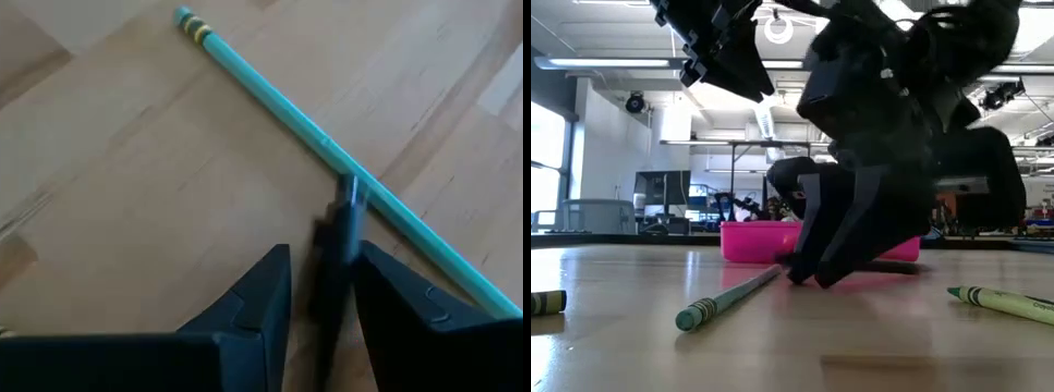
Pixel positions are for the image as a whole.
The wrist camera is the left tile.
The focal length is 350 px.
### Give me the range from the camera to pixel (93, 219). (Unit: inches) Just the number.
4.4

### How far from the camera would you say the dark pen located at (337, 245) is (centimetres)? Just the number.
10.3

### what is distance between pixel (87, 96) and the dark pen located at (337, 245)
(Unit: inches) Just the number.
4.0

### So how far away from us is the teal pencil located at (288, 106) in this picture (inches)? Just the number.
4.8

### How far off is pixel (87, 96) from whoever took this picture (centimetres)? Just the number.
12.9

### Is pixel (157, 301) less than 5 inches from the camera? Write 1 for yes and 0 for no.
1

